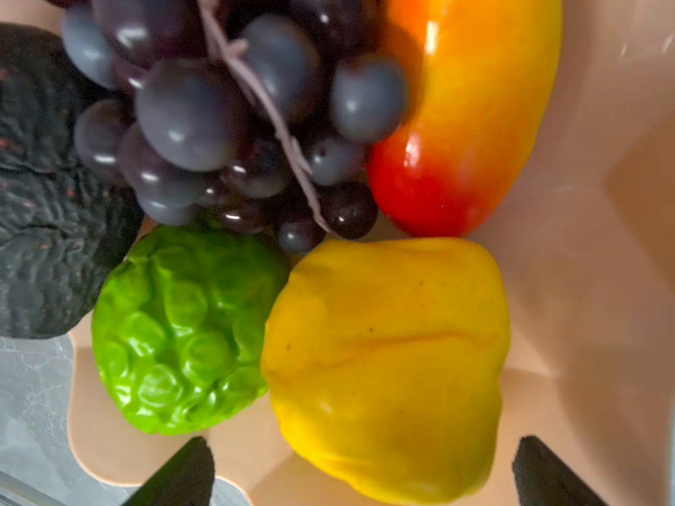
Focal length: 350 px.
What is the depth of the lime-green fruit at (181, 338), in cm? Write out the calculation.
Real size ≈ 6.3 cm
Edges: (165, 434), (202, 227)
Size in the image = √((202 − 165)² + (434 − 227)²) = 210 px
Distance = focal length × real size / size in the image = 350 × 6.3 / 210 = 10.5 cm
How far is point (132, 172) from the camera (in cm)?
7.4
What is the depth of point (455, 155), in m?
0.086
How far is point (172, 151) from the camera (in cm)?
6.4
